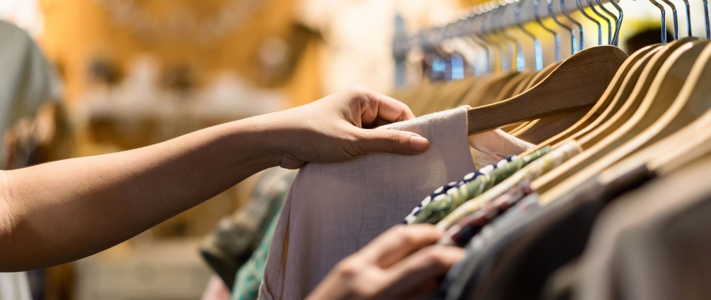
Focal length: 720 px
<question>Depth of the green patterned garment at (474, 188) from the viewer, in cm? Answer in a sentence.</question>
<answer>From where the picture was taken, the green patterned garment at (474, 188) is about 70.9 centimeters away.</answer>
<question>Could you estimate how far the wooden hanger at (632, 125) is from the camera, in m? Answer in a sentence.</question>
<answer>The camera sees the wooden hanger at (632, 125) at a depth of 0.719 meters.</answer>
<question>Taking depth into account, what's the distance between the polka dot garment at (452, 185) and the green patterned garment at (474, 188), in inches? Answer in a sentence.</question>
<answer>Going straight from the polka dot garment at (452, 185) to the green patterned garment at (474, 188) covers 1.4 inches.</answer>
